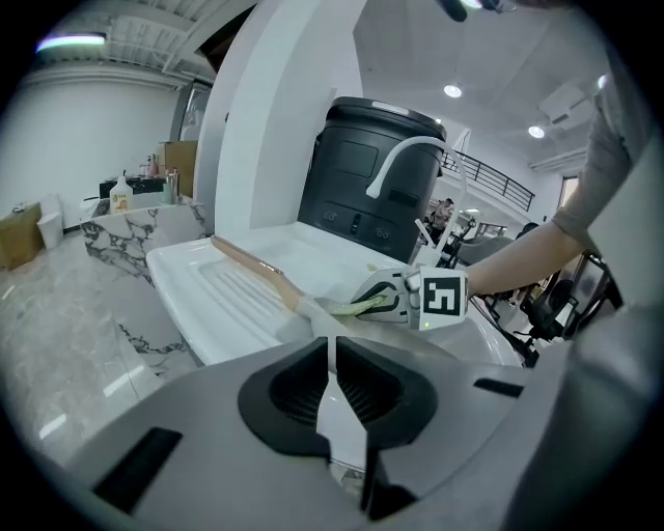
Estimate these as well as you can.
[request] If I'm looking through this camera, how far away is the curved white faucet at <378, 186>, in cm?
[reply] The camera is 31.9 centimetres from the curved white faucet at <378, 186>.
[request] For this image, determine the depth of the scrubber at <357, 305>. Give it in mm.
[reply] It's roughly 282 millimetres from the lens.
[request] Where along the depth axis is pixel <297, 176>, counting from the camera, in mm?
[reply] Around 508 millimetres.
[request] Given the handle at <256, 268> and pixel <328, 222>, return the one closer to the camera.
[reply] The handle at <256, 268> sits closer.
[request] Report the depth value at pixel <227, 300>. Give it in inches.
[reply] 8.1 inches or so.
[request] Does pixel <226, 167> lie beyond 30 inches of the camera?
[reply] nope
